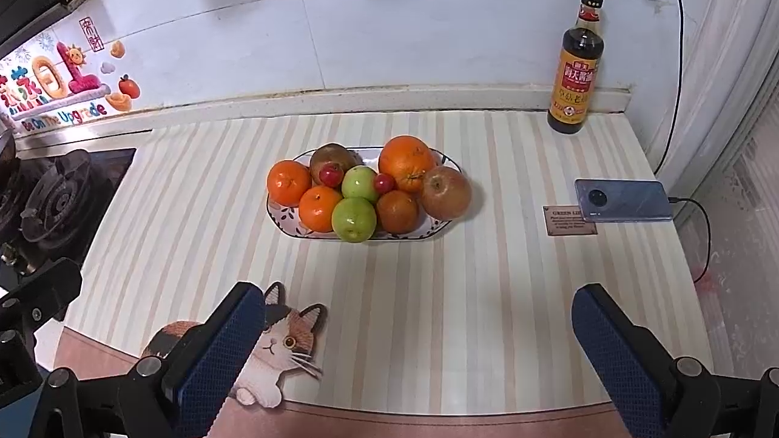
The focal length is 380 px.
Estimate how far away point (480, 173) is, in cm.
54.9
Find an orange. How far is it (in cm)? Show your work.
Location: (408, 163)
Edge pixels: (394, 181), (420, 140)
Size in pixels = sqrt((420 - 394)^2 + (181 - 140)^2) = 49 px
Actual size: about 6.4 cm
Distance from the camera = focal length * actual size / size in pixels = 380 * 6.4 / 49 = 49.6 cm
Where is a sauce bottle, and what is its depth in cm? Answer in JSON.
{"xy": [578, 65], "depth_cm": 49.0}
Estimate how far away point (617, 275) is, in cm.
43.0
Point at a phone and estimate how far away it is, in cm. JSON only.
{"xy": [623, 199], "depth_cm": 49.5}
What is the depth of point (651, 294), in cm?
40.6
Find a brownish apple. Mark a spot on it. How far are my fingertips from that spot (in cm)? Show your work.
Where the fingertips would meet: at (420, 282), depth: about 12.9 cm
Brownish apple: at (446, 193), depth: about 42.4 cm
Ahead = object depth - fingertip depth = 42.4 - 12.9 = 29.5 cm
Right of the fingertips: about 3.2 cm
Down from the fingertips: about -2.0 cm
Total distance = sqrt(ahead^2 + right^2 + down^2) = sqrt(29.5^2 + 3.2^2 + (-2.0)^2) = 29.7 cm
